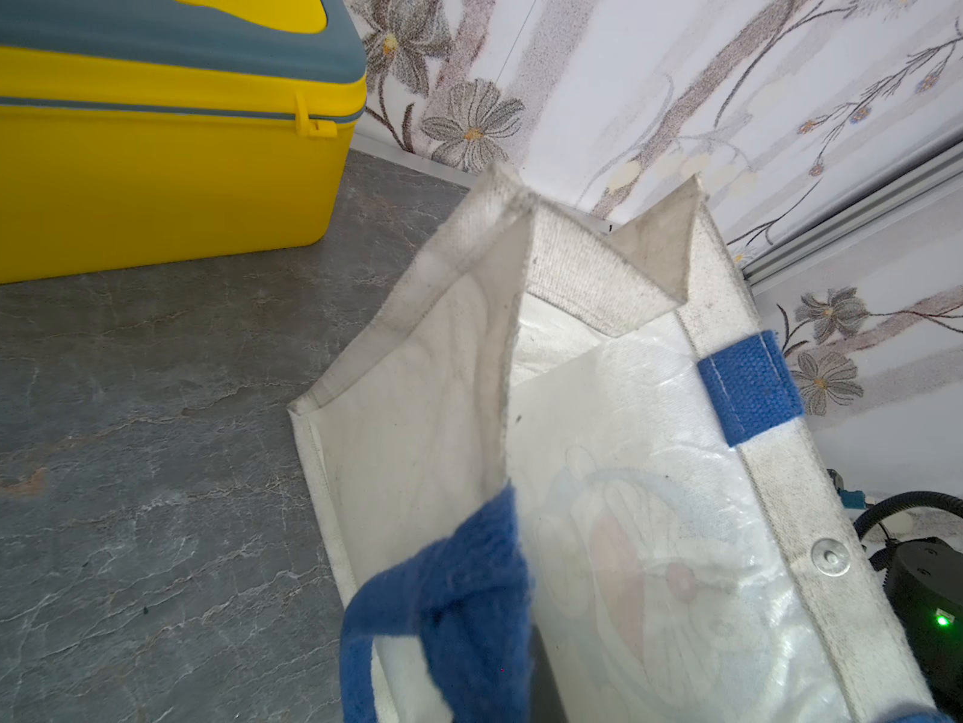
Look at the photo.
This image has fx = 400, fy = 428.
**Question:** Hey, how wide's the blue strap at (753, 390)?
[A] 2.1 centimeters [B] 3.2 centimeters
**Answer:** B

